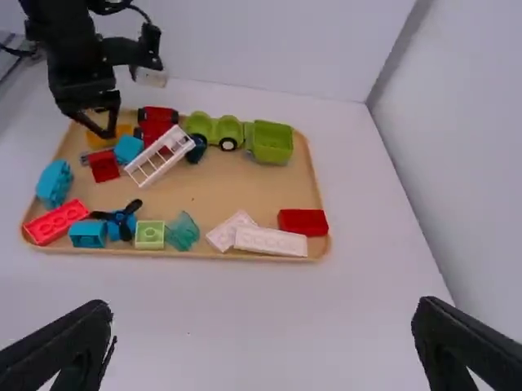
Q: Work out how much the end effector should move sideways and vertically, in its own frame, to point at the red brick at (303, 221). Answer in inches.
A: 2.1 right, 5.7 down
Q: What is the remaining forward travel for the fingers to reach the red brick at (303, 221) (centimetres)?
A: 30.9
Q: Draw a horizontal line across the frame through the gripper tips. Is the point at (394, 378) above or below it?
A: below
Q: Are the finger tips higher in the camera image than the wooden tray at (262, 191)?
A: no
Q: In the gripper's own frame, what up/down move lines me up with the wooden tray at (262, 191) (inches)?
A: 5.0 down
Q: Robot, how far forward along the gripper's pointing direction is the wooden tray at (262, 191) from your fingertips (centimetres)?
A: 36.9
